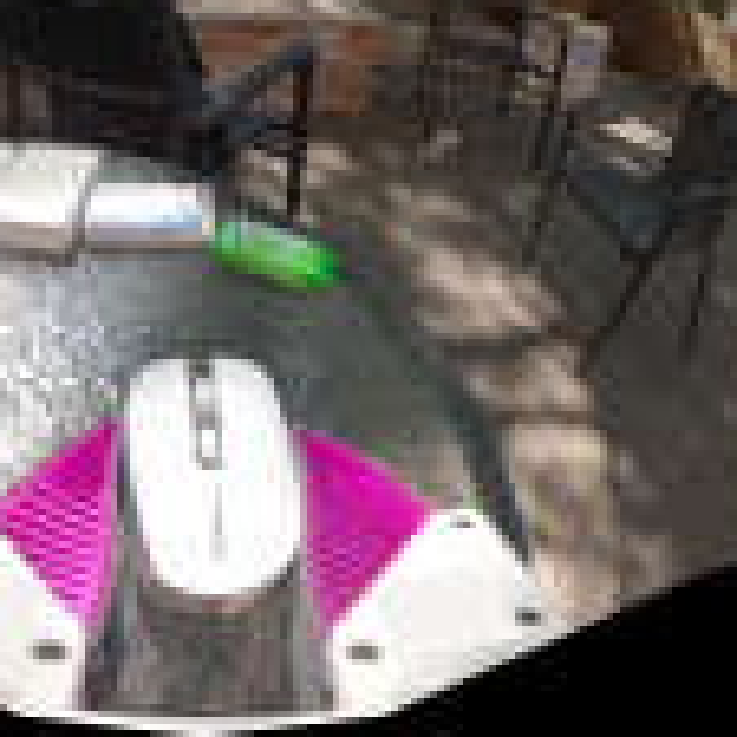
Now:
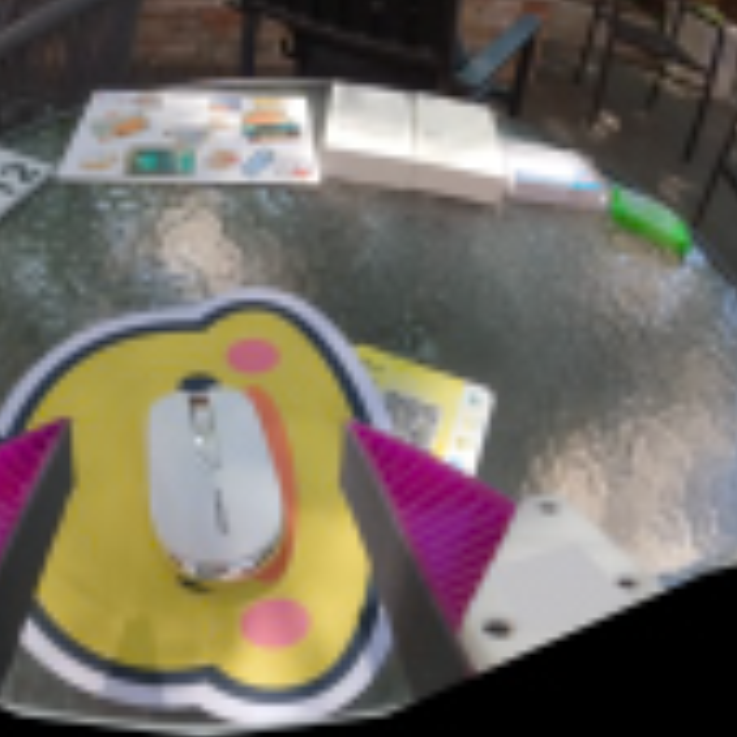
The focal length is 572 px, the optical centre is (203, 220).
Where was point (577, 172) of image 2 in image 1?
[172, 208]
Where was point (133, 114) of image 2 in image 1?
out of view
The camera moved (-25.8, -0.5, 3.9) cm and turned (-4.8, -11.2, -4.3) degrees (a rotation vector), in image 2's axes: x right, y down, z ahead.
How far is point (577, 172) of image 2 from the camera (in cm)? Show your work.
Same point in image 1: (172, 208)
Lens distortion: too large to triangulate
Depth by eye ≈ 42.5 cm
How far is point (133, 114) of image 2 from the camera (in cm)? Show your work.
Same point in image 1: out of view, so can't triangulate
Depth by eye ≈ 53.2 cm
